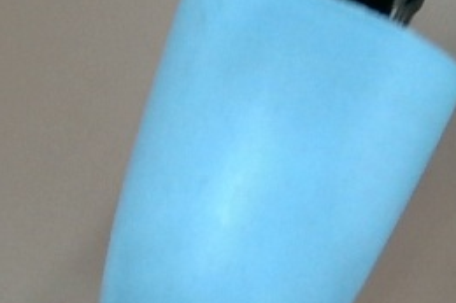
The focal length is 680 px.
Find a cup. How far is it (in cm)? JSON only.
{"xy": [299, 109], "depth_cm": 17.7}
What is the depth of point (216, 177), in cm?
18.2
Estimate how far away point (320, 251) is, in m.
0.189
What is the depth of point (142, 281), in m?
0.195
